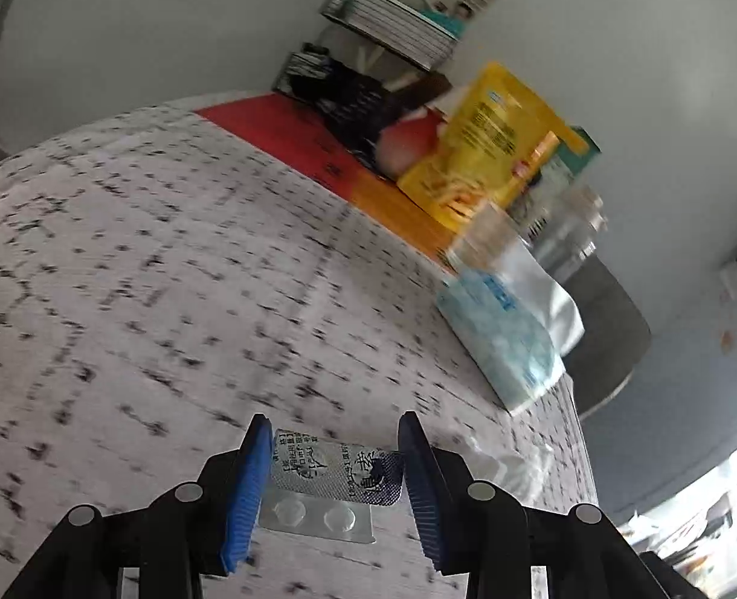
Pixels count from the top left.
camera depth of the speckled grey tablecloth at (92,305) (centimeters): 15.4
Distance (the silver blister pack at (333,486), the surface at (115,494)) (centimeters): 9.2
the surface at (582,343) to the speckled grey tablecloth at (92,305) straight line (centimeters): 92.0
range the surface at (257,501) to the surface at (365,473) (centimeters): 3.5
